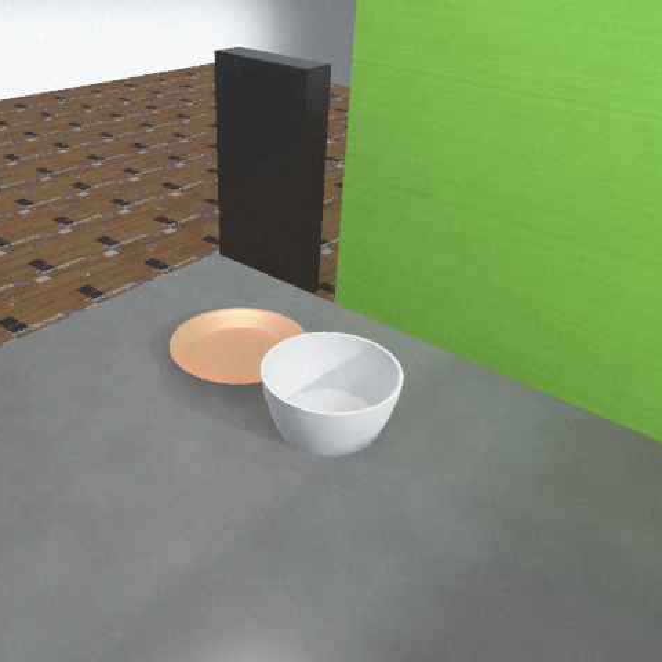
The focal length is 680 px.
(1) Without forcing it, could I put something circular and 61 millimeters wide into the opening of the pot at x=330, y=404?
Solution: Yes
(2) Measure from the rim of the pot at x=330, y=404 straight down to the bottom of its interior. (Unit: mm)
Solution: 62 millimeters
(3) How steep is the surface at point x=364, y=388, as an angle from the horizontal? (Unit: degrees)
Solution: 71 deg
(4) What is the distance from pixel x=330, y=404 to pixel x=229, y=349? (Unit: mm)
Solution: 151 millimeters
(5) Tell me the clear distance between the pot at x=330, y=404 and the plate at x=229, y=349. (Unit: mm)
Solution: 14 millimeters
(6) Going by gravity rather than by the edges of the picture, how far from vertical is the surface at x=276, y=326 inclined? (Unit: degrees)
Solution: 68 deg
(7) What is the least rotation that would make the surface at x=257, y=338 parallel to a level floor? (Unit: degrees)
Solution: 0 deg
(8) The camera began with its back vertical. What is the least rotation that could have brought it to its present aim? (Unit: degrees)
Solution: 32 deg
